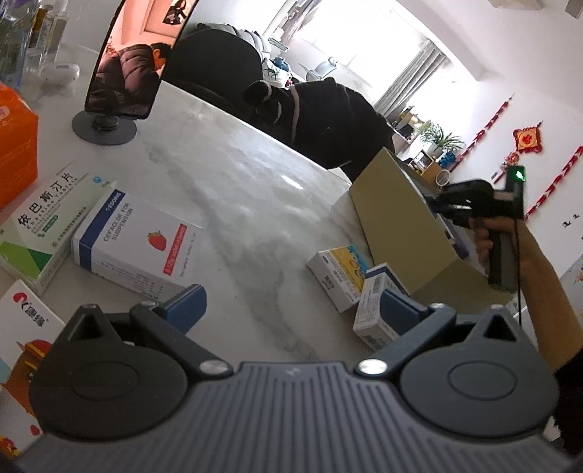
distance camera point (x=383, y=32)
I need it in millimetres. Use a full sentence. Seen from the camera, point (x=383, y=32) lies at a depth of 3476 millimetres.
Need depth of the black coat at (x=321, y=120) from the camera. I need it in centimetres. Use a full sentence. The estimated depth of the black coat at (x=321, y=120) from the camera is 94.6 centimetres.
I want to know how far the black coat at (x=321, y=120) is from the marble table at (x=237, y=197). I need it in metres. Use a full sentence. The vector from the black coat at (x=321, y=120) to the marble table at (x=237, y=197) has a length of 0.750 metres.
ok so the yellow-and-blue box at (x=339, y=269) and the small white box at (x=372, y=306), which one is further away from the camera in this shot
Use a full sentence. In terms of distance to the camera, between the yellow-and-blue box at (x=339, y=269) and the small white box at (x=372, y=306) the larger belongs to the yellow-and-blue box.
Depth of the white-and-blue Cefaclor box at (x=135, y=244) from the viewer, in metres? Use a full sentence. Measured from the camera, the white-and-blue Cefaclor box at (x=135, y=244) is 0.155 metres away.
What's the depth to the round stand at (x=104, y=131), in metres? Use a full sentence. Relative to the camera, the round stand at (x=104, y=131) sits at a depth of 0.238 metres.
